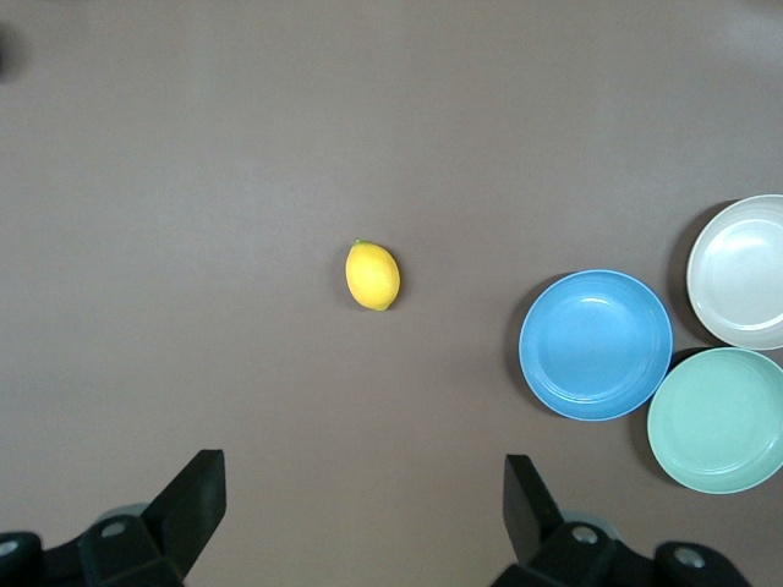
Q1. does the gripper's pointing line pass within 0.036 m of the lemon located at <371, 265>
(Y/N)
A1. N.

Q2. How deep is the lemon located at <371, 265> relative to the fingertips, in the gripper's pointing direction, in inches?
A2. About 16.4 in.

